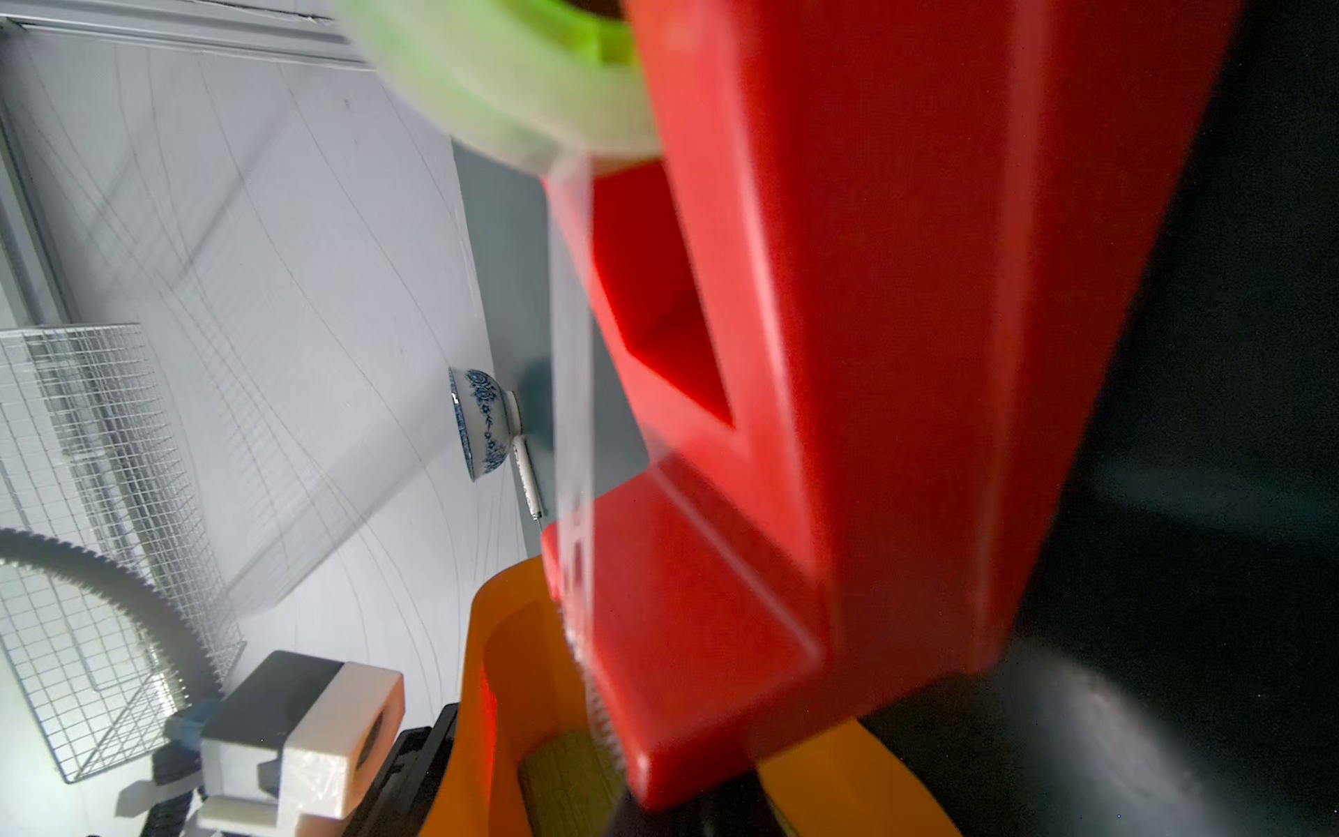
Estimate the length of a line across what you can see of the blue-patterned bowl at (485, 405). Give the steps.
True size: about 10.0 cm
Edge pixels: (476, 370), (498, 466)
Size in the image = sqrt((498 - 476)^2 + (466 - 370)^2) = 98 px
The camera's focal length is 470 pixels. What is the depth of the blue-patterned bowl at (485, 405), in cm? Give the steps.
Depth = focal length * true size / size in the image = 470 * 10.0 / 98 = 48.0 cm
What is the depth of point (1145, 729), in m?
0.07
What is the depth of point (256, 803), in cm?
15.1
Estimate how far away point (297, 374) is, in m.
0.57
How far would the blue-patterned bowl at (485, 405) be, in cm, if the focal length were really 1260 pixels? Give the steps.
Depth = focal length * true size / size in the image = 1260 * 10.0 / 98 = 128.6 cm
